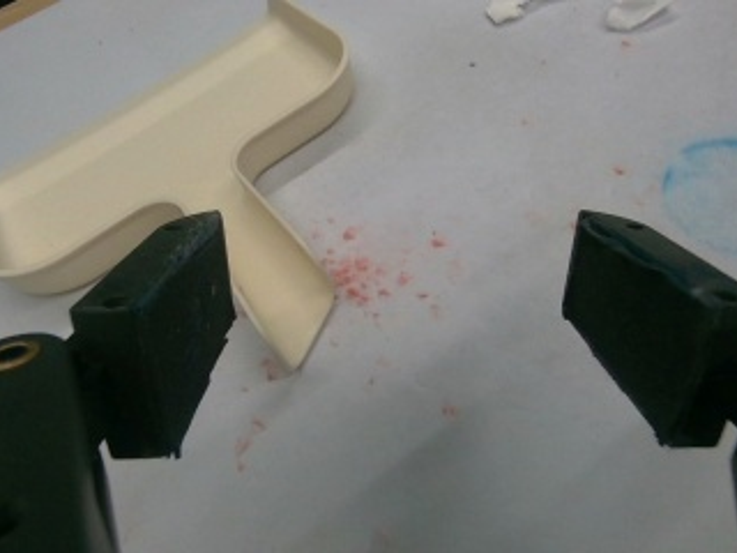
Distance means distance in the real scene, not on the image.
Straight-line distance, the spot at <620, 63> to the spot at <692, 148>: 0.05 metres.
Straight-line distance, the spot at <201, 270> to the spot at <332, 111>: 0.14 metres.
Straight-line distance, the spot at <424, 309> to the spot at <141, 282>: 0.10 metres.
Between the spot at <201, 270> and the spot at <692, 148>, the one more in the foreground is the spot at <201, 270>.
From the viewpoint of this photo, the spot at <332, 111> is 0.21 metres away.
From where the picture was taken, the spot at <424, 309> is about 0.16 metres away.
